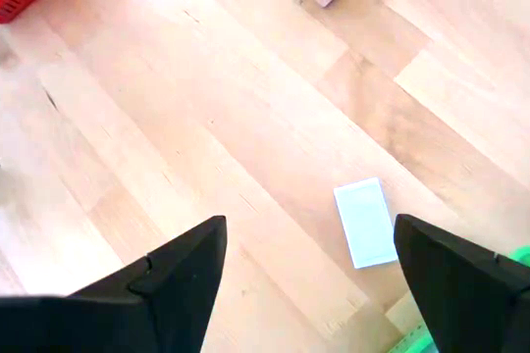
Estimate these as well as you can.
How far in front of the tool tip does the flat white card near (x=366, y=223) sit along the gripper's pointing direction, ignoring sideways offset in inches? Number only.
4.5
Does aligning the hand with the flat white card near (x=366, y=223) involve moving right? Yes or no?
Yes
